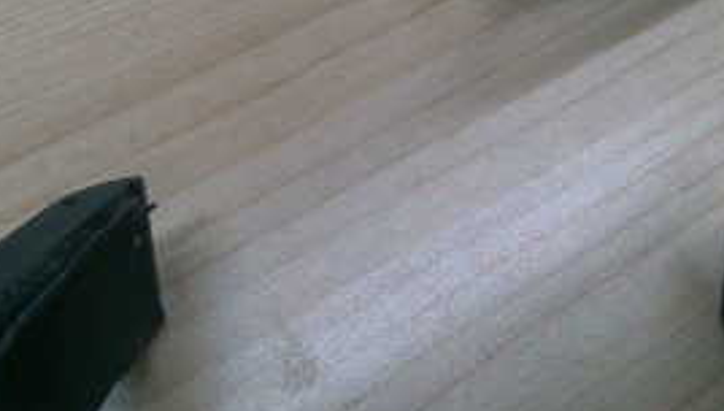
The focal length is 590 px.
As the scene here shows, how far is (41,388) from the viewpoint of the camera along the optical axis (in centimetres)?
6.3

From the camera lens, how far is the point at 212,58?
0.118m

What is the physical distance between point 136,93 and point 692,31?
0.114m

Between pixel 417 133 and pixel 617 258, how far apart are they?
0.136 feet

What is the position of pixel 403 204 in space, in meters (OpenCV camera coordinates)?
(0.008, 0.000, 0.105)

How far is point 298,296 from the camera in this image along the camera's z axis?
0.325 feet

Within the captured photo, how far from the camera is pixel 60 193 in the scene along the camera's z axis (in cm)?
10.8

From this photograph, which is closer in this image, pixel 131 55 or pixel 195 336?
pixel 195 336

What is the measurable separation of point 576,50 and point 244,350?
8.6cm

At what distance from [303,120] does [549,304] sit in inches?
2.17

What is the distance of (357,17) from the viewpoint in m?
0.121

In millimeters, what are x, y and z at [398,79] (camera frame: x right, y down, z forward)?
(7, -25, 115)

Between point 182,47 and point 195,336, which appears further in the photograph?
point 182,47

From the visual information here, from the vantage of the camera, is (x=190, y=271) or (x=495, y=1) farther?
(x=495, y=1)

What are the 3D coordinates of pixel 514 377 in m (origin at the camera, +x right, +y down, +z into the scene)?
(0.024, 0.027, 0.093)

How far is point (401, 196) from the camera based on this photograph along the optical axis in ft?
0.346

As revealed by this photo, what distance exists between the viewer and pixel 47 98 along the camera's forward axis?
11.6 cm

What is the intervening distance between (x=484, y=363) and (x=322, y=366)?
0.026 metres

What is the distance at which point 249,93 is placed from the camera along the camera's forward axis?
0.115 meters

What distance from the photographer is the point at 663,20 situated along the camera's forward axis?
118 millimetres

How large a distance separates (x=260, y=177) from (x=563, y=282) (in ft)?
0.184
